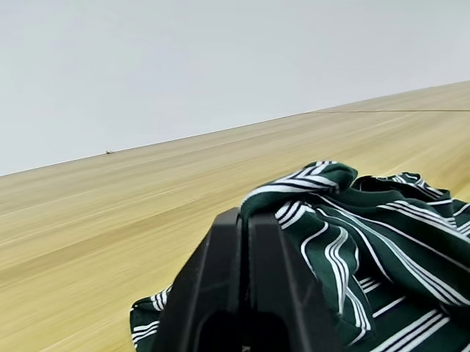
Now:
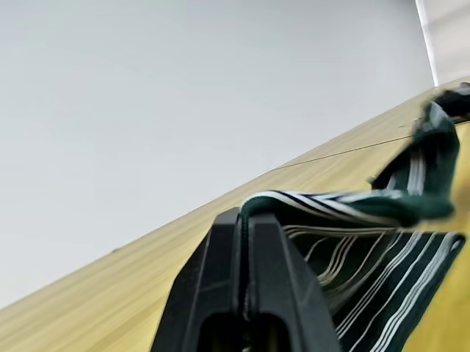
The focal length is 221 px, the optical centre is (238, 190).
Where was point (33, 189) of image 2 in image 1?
[13, 47]
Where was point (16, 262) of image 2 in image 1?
out of view
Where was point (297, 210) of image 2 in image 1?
on the gripper
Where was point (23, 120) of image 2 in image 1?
out of view
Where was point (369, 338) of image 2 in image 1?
moved
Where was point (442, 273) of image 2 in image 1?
out of view
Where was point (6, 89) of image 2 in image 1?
out of view
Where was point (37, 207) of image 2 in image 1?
[17, 73]
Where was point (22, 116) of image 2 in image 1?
out of view
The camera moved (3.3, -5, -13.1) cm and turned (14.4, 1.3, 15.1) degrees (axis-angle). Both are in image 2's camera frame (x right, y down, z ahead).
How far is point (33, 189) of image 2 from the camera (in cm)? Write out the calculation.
In image 1: (13, 47)
Lens distortion: too large to triangulate
Depth by eye ≈ 65.7 cm
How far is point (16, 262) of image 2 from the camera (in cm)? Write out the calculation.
In image 1: out of view, so can't triangulate
Depth by eye ≈ 62.7 cm
